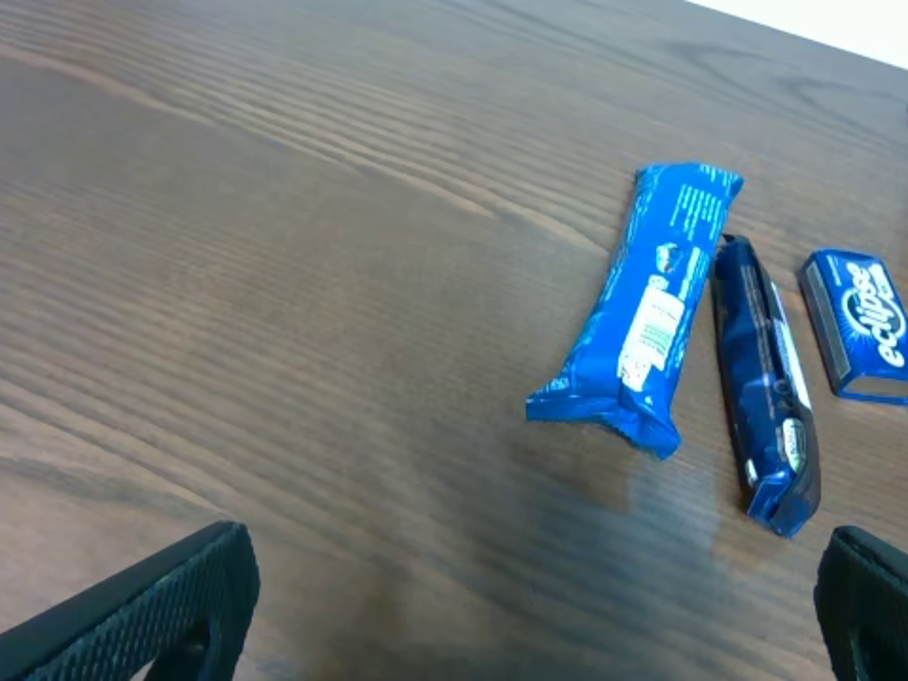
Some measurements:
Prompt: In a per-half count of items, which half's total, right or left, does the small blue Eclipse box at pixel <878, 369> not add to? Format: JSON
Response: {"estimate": "left"}

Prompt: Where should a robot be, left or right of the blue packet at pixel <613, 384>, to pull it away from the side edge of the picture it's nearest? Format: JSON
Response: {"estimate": "left"}

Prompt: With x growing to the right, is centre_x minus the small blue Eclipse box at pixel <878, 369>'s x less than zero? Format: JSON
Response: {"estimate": "yes"}

